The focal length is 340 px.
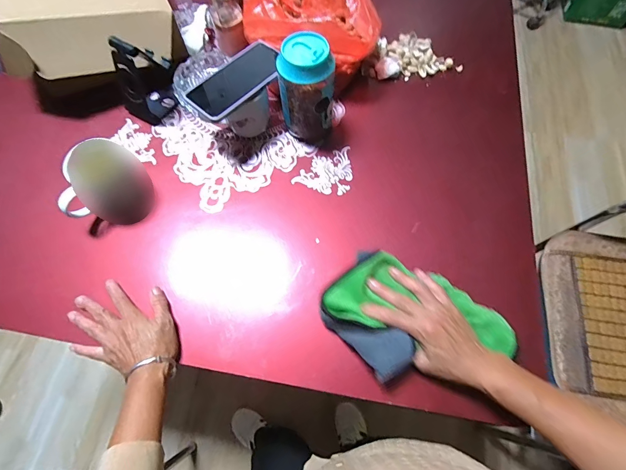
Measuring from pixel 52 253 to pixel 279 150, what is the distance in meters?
0.376

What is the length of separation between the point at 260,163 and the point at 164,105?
22.7 centimetres

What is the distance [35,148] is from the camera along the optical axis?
1.908 feet

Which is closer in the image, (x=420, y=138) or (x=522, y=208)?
(x=522, y=208)

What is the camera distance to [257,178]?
1.795 ft

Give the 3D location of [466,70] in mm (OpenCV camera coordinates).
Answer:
(288, -308, 634)

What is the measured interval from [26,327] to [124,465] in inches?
10.63

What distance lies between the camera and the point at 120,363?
417 millimetres

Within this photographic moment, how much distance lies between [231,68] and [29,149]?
15.02 inches

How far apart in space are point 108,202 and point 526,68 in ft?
6.584

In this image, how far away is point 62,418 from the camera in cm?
111.0

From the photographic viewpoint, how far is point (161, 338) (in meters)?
0.418

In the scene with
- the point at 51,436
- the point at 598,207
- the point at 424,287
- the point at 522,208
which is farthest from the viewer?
the point at 598,207

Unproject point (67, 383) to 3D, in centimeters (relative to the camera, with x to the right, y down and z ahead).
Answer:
(-83.8, 50.7, 115.0)

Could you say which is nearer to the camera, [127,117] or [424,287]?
[424,287]

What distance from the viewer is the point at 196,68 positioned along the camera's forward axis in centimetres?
62.6

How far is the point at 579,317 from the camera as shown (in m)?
0.767

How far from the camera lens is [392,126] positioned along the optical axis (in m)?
0.585

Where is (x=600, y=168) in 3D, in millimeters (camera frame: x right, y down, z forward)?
(1267, -294, 1483)

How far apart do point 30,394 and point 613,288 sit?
1741 mm

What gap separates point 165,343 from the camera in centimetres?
42.0

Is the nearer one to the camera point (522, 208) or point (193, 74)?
point (522, 208)

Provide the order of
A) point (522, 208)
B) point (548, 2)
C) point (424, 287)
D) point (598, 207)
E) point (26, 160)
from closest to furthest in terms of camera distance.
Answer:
point (424, 287), point (522, 208), point (26, 160), point (598, 207), point (548, 2)
